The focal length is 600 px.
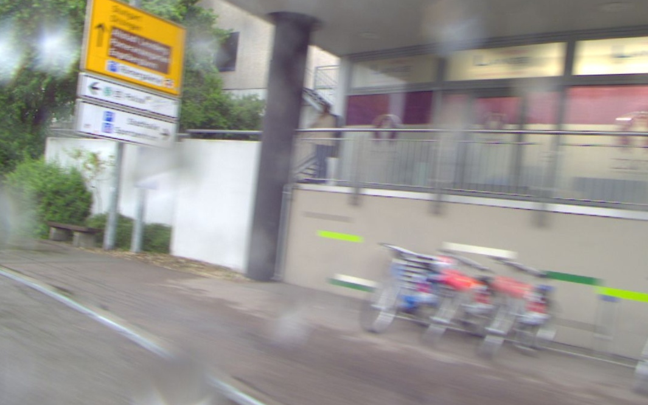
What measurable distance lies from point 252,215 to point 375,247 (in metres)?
2.85

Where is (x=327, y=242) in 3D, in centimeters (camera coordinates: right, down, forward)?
(6, 70, 1099)

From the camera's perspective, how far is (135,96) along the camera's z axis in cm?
1301

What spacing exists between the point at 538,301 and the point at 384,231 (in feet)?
10.8

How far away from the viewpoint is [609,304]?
7.44m

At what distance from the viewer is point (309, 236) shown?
11231 millimetres

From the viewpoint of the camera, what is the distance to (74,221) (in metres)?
16.2

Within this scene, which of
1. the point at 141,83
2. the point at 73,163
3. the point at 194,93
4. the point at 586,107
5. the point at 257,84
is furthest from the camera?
the point at 257,84

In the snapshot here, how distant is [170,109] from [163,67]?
90 centimetres

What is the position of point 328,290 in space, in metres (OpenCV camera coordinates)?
(0.08, 1.53, 10.78)

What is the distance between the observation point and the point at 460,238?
931cm

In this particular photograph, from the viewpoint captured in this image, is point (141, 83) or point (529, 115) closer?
point (529, 115)

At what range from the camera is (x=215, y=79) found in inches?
986

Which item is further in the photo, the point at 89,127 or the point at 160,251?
the point at 160,251

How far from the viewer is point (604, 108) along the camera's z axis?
34.0 ft

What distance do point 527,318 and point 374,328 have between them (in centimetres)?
198

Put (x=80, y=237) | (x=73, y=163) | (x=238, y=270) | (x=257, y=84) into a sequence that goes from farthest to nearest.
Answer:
1. (x=257, y=84)
2. (x=73, y=163)
3. (x=80, y=237)
4. (x=238, y=270)

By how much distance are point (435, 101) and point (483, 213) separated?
3.73 m

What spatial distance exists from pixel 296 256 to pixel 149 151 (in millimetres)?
4482

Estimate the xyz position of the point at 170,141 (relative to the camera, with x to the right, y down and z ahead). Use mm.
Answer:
(-3552, -1352, 13845)

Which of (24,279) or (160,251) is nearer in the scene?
(24,279)

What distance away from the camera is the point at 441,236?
31.2 feet

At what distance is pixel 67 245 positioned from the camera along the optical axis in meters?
15.1
